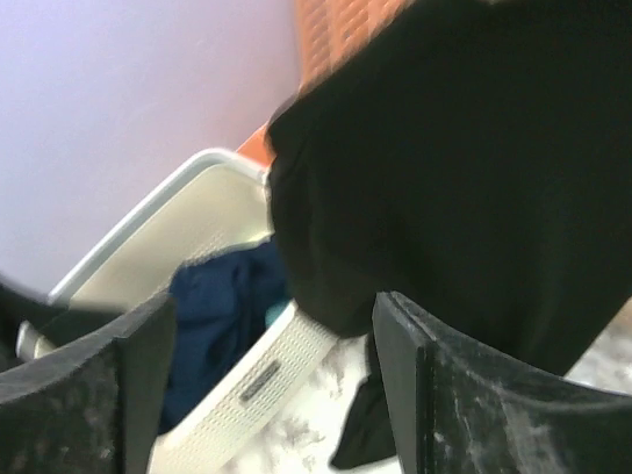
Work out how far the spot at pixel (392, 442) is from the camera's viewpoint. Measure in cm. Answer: Estimated at 51.4 cm.
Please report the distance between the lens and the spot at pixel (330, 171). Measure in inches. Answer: The camera is 9.7 in from the spot at pixel (330, 171).
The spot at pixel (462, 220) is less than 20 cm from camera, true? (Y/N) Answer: N
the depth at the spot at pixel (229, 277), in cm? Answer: 55.8 cm, roughly.
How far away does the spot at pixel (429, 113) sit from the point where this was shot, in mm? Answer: 240 mm or so.
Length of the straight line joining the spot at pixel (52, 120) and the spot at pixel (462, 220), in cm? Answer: Around 53.3 cm.
